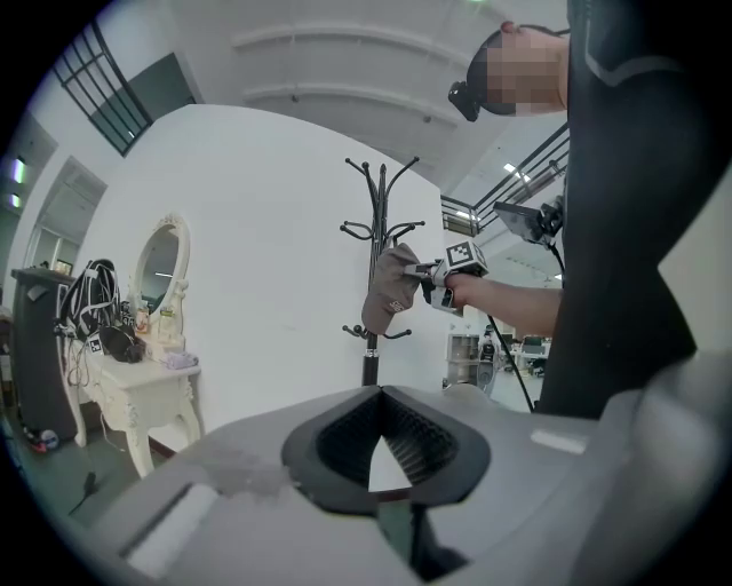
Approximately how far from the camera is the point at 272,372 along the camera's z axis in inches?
27.57

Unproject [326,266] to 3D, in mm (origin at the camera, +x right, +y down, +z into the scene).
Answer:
(-215, -148, 845)

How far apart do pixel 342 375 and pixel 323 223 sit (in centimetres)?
78.8

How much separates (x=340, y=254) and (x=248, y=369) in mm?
722

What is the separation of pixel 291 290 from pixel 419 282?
60.6cm

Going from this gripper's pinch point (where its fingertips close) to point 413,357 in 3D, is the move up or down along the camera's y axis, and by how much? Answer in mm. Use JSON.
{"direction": "down", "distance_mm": 245}

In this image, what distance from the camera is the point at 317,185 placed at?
920 mm

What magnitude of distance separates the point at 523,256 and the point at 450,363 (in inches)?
108.81

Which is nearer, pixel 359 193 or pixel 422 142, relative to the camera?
pixel 359 193

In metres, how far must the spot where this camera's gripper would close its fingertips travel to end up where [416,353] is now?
0.755

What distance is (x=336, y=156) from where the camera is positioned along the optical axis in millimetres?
990

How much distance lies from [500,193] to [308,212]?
3768 mm

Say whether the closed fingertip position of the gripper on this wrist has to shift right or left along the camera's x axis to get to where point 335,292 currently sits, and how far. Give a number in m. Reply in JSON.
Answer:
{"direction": "left", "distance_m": 0.172}

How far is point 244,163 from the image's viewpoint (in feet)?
2.880

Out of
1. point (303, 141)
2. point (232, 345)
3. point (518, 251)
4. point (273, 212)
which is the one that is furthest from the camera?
point (518, 251)

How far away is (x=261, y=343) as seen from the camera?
716 mm

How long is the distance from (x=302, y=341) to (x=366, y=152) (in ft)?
4.317

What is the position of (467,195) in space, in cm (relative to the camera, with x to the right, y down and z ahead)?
(316.3, -325.4, 468.4)

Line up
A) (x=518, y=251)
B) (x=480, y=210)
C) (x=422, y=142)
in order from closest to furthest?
(x=518, y=251)
(x=480, y=210)
(x=422, y=142)

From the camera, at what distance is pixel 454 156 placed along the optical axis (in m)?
3.768

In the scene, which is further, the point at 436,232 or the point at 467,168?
the point at 467,168

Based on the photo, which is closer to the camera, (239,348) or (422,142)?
(239,348)

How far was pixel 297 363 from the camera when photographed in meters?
0.733

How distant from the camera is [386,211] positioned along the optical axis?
0.614 m

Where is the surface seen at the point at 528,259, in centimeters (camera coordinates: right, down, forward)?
(323.4, -73.7, 272.1)

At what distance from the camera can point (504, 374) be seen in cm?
422.3

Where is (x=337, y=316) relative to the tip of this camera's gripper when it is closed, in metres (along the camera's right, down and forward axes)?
(-0.158, 0.047, 0.699)
